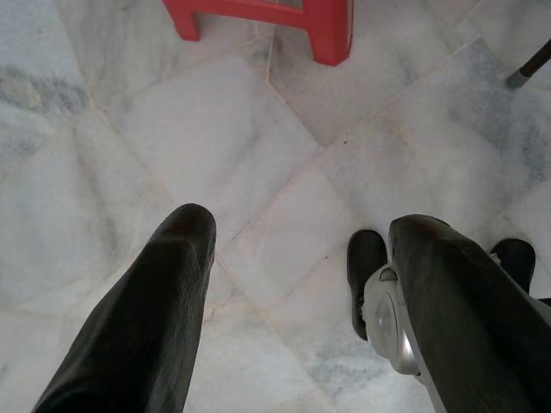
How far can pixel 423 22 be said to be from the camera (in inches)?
24.11

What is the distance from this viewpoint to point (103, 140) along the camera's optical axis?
0.690 metres

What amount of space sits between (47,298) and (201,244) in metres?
0.783

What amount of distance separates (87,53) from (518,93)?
32.01 inches

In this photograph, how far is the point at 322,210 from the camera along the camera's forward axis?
630 millimetres

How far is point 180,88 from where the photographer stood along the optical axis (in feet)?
2.193

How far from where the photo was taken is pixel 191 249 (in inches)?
3.02

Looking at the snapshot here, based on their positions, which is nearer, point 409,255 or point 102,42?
point 409,255

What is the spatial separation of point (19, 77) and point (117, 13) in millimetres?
248

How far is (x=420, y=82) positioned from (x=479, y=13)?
0.154 metres

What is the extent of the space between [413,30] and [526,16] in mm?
186

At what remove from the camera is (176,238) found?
0.078 metres

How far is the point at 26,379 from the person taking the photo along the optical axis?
2.330 ft

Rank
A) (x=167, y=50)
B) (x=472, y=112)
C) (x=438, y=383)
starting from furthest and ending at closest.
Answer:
1. (x=167, y=50)
2. (x=472, y=112)
3. (x=438, y=383)

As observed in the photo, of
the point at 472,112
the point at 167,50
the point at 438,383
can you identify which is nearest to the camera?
the point at 438,383

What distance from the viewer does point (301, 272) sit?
633 millimetres

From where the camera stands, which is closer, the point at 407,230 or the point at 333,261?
the point at 407,230

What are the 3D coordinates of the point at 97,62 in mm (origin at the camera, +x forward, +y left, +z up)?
(694, 357, 290)

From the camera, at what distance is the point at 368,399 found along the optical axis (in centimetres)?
61.3

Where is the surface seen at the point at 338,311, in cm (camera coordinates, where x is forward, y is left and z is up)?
(62.3, -11.2, -18.7)

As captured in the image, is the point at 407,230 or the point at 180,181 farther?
the point at 180,181

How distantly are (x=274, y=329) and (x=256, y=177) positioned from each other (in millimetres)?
281

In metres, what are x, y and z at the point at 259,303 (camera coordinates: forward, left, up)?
(0.643, 0.030, -0.178)
